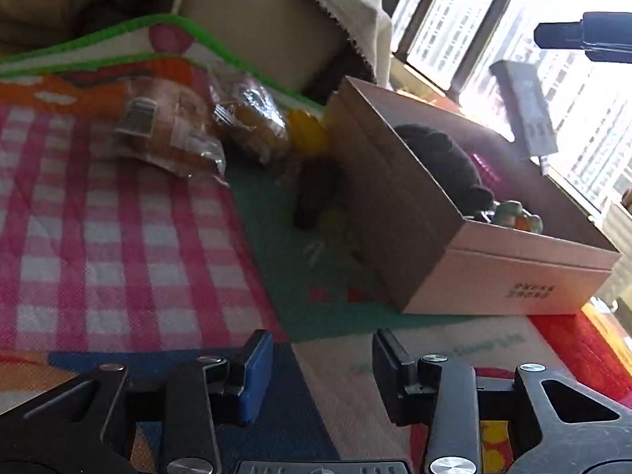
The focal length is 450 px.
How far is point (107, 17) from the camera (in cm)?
69.1
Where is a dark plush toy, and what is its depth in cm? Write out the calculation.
Pixel: (446, 161)
Opposite edges: (416, 124), (485, 210)
Size in pixels = sqrt((485 - 416)**2 + (210 - 124)**2) = 110 px
True size ~ 7.7 cm
Distance = focal length * true size / size in pixels = 450 * 7.7 / 110 = 31.5 cm
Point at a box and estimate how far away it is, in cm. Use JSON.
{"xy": [437, 261], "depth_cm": 22.7}
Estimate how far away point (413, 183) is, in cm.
25.3
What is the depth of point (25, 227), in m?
0.18
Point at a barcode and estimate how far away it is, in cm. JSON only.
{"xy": [138, 116], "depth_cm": 23.7}
